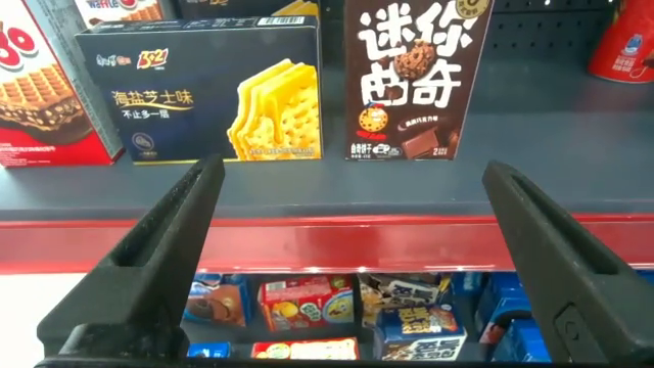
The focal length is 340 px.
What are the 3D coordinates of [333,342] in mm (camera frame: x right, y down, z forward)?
(7, 233, 500)

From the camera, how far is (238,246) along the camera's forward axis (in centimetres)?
24.2

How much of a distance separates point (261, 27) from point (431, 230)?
6.99 inches

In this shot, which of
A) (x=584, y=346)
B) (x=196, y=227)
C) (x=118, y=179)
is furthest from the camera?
(x=118, y=179)

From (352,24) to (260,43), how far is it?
6.1 centimetres

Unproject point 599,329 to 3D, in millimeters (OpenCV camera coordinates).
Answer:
(56, 30, 70)

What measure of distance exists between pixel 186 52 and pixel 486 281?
0.590 m

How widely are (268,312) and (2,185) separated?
0.415 metres

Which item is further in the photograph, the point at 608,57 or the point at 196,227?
the point at 608,57

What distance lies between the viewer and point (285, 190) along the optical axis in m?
0.253

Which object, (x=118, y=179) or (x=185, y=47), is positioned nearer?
(x=185, y=47)

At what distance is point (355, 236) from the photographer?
0.779ft

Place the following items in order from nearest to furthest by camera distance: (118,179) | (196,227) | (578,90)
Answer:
(196,227)
(118,179)
(578,90)

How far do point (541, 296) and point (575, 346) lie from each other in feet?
0.050

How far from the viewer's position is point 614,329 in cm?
6.6

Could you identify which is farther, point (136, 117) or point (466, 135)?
point (466, 135)

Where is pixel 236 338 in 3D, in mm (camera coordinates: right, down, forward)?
(-163, 268, 588)

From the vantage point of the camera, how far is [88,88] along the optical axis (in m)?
0.258

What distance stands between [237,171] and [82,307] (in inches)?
8.36

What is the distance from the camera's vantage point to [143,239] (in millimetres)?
85

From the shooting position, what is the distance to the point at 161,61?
229 mm

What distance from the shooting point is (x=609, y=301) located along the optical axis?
0.226ft

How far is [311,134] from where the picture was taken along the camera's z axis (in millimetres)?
264
